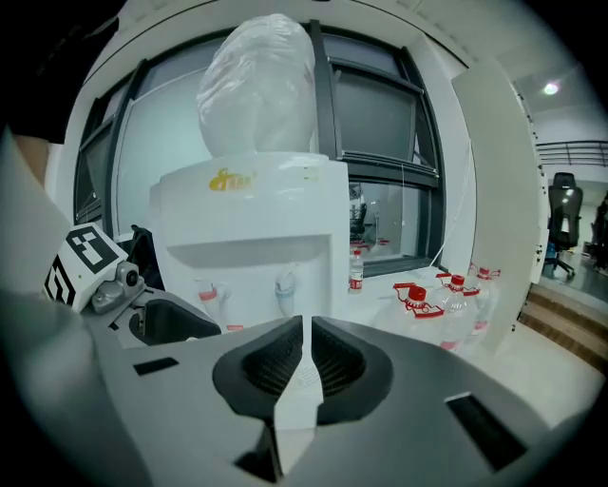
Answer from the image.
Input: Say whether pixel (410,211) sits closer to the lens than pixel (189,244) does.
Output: no
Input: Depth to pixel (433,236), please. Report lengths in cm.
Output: ~99.3 cm
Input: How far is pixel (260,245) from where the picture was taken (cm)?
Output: ~21.7 cm
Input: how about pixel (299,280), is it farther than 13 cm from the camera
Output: yes
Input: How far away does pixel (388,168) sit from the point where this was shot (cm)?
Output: ~78.5 cm
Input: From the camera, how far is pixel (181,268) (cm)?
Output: ~20.2 cm
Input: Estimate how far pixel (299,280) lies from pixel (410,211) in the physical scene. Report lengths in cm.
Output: ~141.3 cm
